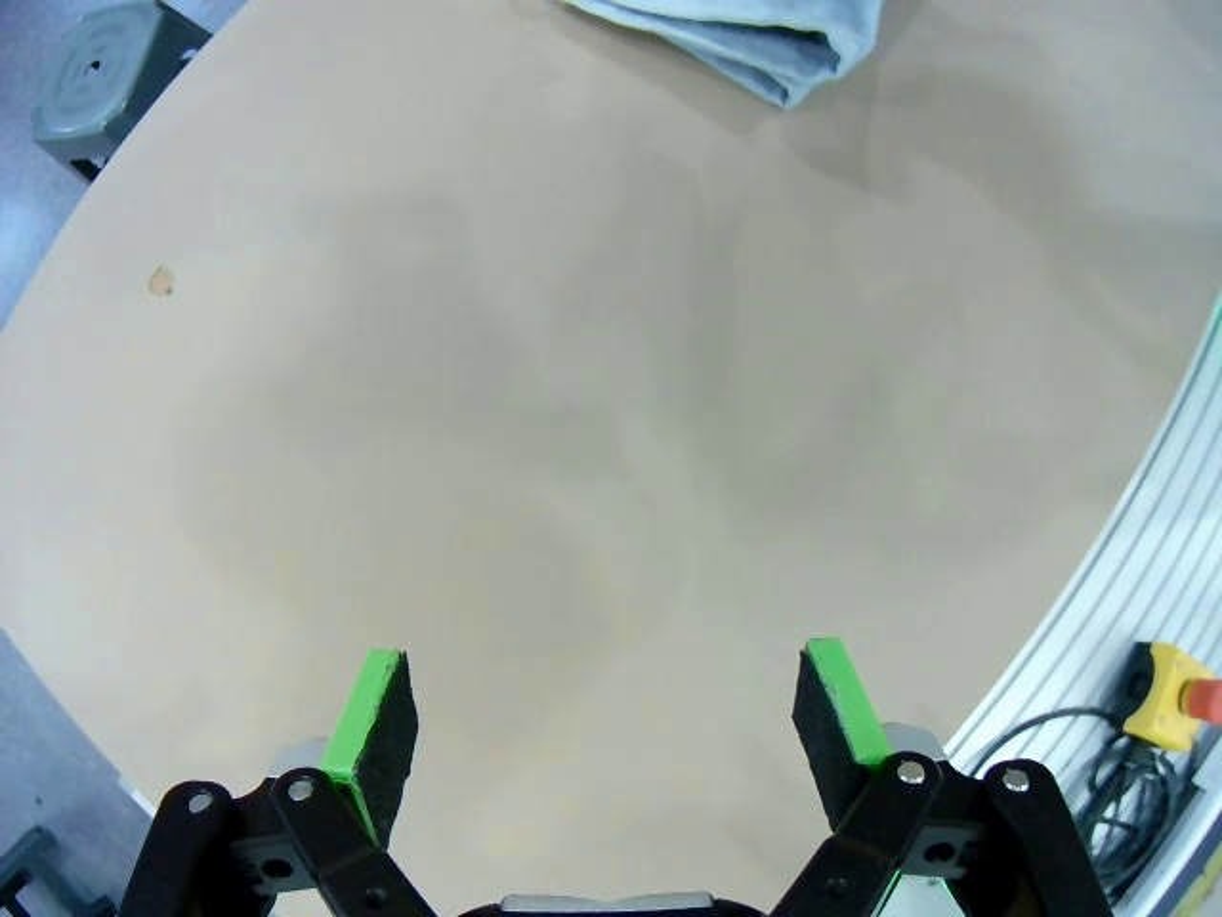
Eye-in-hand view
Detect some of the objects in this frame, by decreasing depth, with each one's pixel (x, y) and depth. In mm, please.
gray plastic stool: [111, 67]; 755 mm
blue folded cloth: [781, 50]; 319 mm

